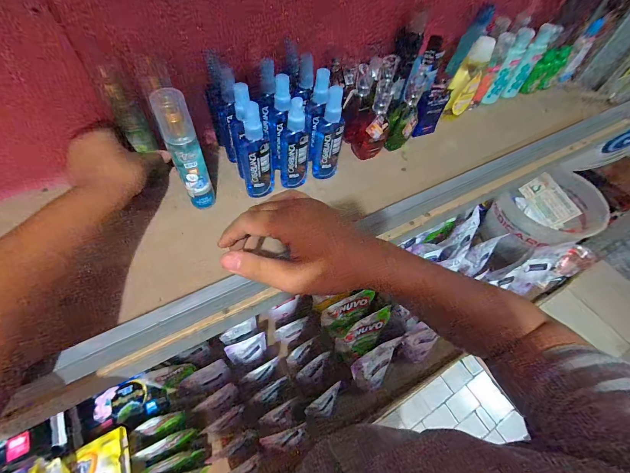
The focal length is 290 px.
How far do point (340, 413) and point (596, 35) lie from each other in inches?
38.62

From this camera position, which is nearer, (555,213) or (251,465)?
(251,465)

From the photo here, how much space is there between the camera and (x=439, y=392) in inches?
51.65

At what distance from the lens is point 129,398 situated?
0.585 m

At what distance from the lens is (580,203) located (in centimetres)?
78.5

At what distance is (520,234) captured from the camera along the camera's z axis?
78.7cm

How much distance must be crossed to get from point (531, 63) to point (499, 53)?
0.123 meters

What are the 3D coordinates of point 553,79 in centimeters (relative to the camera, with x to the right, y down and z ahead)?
(54.3, -35.7, 65.2)

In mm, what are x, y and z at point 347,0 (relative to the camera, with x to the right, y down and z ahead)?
(50, -366, 445)

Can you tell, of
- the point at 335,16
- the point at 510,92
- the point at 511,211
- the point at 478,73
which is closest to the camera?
the point at 335,16

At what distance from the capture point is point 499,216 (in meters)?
0.829

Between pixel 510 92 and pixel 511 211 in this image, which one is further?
pixel 511 211

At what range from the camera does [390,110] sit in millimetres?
487

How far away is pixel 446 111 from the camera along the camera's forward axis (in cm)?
58.1

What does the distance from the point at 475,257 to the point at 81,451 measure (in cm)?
90.2

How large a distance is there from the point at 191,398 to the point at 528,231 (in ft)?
2.940

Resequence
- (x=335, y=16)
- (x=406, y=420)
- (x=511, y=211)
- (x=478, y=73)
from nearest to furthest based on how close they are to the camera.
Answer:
1. (x=335, y=16)
2. (x=478, y=73)
3. (x=511, y=211)
4. (x=406, y=420)

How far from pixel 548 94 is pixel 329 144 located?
598mm

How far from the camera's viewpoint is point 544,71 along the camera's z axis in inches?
25.18

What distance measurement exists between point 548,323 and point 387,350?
33.3 centimetres

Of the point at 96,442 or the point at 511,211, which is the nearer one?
the point at 96,442

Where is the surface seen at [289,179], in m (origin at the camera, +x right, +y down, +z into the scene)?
(-0.039, -0.088, 0.442)

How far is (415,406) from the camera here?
4.228 feet
